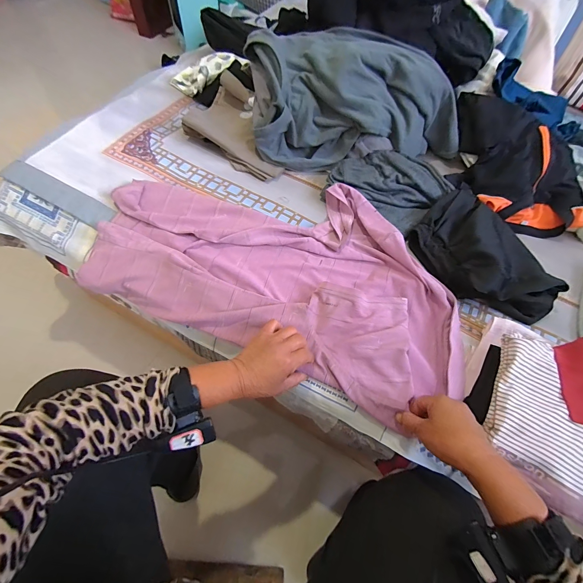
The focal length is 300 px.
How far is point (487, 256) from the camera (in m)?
0.505
